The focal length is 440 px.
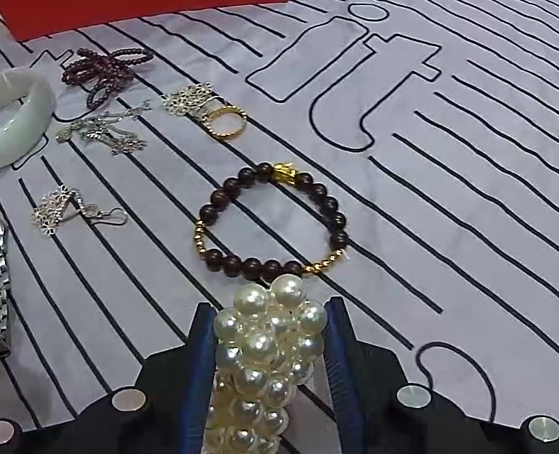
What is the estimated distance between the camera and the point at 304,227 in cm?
18.2

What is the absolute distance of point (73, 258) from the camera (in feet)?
0.613

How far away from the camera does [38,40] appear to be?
0.935 feet

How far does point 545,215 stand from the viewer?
0.552 feet

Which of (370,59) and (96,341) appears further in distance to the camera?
(370,59)

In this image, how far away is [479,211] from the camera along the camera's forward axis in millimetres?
174

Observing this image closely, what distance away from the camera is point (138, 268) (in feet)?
0.594

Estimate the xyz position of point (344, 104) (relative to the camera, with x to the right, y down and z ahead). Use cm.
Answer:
(3.3, -6.0, 21.1)

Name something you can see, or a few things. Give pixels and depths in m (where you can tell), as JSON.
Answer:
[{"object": "striped grey bedsheet", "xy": [518, 228], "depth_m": 0.167}, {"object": "bunched pearl bracelet", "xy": [258, 391]}]

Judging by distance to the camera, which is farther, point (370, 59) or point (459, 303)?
point (370, 59)

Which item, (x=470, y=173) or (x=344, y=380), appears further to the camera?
(x=470, y=173)

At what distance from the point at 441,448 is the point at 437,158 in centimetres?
15.0

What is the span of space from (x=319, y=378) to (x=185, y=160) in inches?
4.66

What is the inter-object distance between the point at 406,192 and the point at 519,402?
0.099m

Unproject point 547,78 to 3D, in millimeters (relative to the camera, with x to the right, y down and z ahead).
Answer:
(152, -82, 205)

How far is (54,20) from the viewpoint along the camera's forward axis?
27.5 cm

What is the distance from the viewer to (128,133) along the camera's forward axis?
0.220m

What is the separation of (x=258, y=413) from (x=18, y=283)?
0.142 meters
